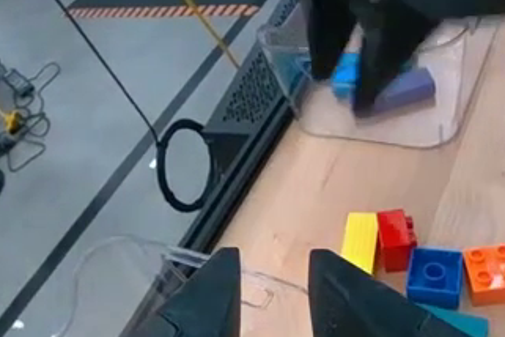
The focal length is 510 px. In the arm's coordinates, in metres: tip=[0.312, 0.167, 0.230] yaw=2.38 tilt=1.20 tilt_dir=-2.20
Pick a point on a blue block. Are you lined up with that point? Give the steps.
Blue block: at (434, 263)
Where the gripper would land if lowered straight down: below the picture
Offset right in the picture: about 0.064 m
Offset up in the picture: about 0.147 m
Picture right, in the arm's axes = (cos(yaw), sin(yaw)) = (cos(2.38), sin(2.38)) = (-0.724, 0.690)
Picture up, in the arm's axes = (-sin(yaw), cos(yaw)) = (-0.690, -0.724)
Move = offset right * picture right + offset up * picture up = 0.064 * (-0.724, 0.690) + 0.147 * (-0.690, -0.724) = (-0.148, -0.062) m
Target = tip + move = (0.312, 0.167) + (-0.148, -0.062) = (0.164, 0.105) m
Length of the move = sqrt((-0.148)^2 + (-0.062)^2) = 0.160 m
Lined up (within 0.02 m)? 0.160 >= 0.02, so no
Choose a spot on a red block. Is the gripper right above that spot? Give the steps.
Red block: at (397, 233)
Where the gripper would land if lowered straight down: below the picture
Offset right in the picture: about 0.047 m
Offset up in the picture: about 0.174 m
Picture right, in the arm's axes = (cos(yaw), sin(yaw)) = (cos(2.38), sin(2.38)) = (-0.724, 0.690)
Picture up, in the arm's axes = (-sin(yaw), cos(yaw)) = (-0.690, -0.724)
Move = offset right * picture right + offset up * picture up = 0.047 * (-0.724, 0.690) + 0.174 * (-0.690, -0.724) = (-0.154, -0.094) m
Target = tip + move = (0.312, 0.167) + (-0.154, -0.094) = (0.158, 0.073) m
Length of the move = sqrt((-0.154)^2 + (-0.094)^2) = 0.180 m
Lined up (within 0.02 m)? 0.180 >= 0.02, so no
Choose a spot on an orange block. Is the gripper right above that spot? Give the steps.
Orange block: at (497, 282)
Where the gripper would land if lowered straight down: below the picture
Offset right in the picture: about 0.096 m
Offset up in the picture: about 0.126 m
Picture right, in the arm's axes = (cos(yaw), sin(yaw)) = (cos(2.38), sin(2.38)) = (-0.724, 0.690)
Picture up, in the arm's axes = (-sin(yaw), cos(yaw)) = (-0.690, -0.724)
Move = offset right * picture right + offset up * picture up = 0.096 * (-0.724, 0.690) + 0.126 * (-0.690, -0.724) = (-0.156, -0.025) m
Target = tip + move = (0.312, 0.167) + (-0.156, -0.025) = (0.156, 0.142) m
Length of the move = sqrt((-0.156)^2 + (-0.025)^2) = 0.158 m
Lined up (within 0.02 m)? 0.158 >= 0.02, so no
